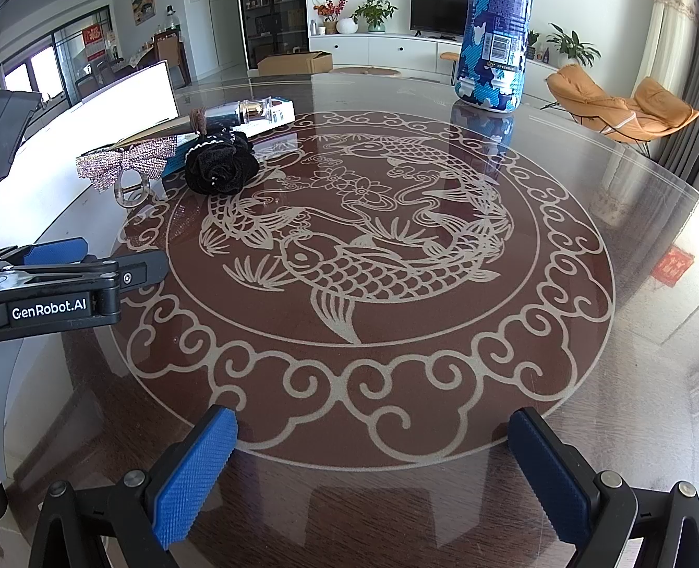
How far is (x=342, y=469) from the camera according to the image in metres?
0.098

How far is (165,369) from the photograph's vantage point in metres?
0.126

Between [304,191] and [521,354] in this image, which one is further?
[304,191]

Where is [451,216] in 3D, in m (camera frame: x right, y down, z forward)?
(0.061, -0.042, 0.185)

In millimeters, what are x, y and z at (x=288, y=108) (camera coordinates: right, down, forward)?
(-60, -171, 274)

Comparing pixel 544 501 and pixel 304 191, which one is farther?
pixel 304 191

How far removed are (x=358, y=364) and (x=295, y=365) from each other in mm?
25

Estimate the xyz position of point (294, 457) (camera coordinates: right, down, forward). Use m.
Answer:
(-0.020, 0.061, 0.101)

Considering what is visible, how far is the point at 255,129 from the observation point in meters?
0.271

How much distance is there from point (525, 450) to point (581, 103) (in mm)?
1829

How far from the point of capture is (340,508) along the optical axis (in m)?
0.088

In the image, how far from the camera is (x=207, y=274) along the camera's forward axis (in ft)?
0.536

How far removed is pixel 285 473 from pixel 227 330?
2.73 inches

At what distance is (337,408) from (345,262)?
0.247 feet

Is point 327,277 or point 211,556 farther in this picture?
point 327,277

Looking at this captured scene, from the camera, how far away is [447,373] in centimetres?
12.0

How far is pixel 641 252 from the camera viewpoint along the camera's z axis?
16.6 cm

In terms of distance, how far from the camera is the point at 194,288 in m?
0.157

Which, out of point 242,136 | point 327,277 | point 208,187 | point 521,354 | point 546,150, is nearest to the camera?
point 521,354

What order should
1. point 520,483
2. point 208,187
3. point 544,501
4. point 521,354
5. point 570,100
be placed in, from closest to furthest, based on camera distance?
point 544,501 < point 520,483 < point 521,354 < point 208,187 < point 570,100

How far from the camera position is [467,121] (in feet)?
0.985

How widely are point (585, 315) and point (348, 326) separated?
0.122 m

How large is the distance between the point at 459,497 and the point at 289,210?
17.6cm
